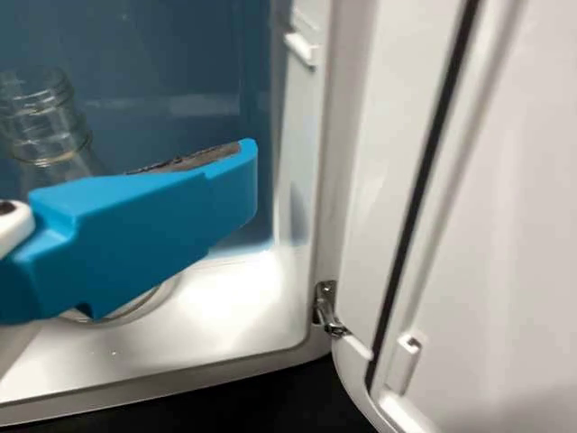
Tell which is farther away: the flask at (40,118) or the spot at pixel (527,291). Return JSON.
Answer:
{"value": "flask at (40,118)"}
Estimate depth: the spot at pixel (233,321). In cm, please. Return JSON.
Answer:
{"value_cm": 25}
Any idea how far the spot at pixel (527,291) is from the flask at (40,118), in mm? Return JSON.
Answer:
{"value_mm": 203}
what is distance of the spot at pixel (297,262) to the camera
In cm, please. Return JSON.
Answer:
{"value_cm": 23}
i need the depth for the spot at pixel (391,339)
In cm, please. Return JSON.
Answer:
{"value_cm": 17}
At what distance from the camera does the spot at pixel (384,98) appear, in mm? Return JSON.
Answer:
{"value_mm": 134}
